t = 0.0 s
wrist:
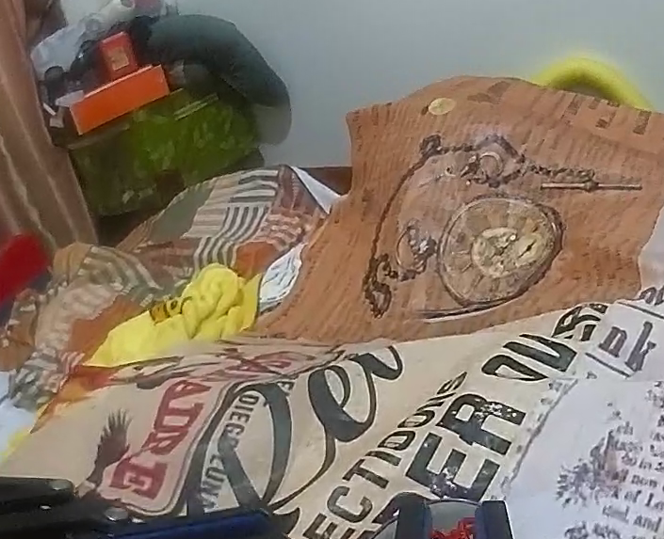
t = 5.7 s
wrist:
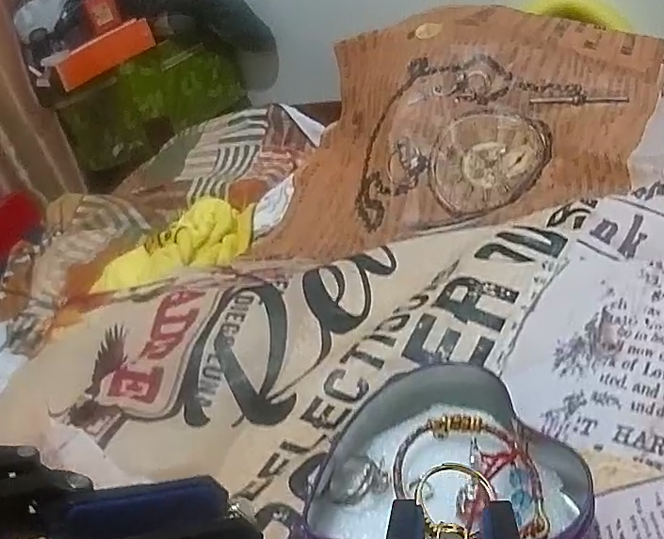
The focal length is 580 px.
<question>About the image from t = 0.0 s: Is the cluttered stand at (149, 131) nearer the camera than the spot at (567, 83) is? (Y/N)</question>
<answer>N</answer>
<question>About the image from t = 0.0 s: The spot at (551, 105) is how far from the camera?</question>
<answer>Its depth is about 0.70 meters.</answer>
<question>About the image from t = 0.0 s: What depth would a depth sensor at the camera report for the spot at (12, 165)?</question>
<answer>Somewhere near 1.68 meters.</answer>
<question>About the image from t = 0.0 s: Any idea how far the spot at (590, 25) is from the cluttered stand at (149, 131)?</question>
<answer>Straight line: 1.16 meters.</answer>
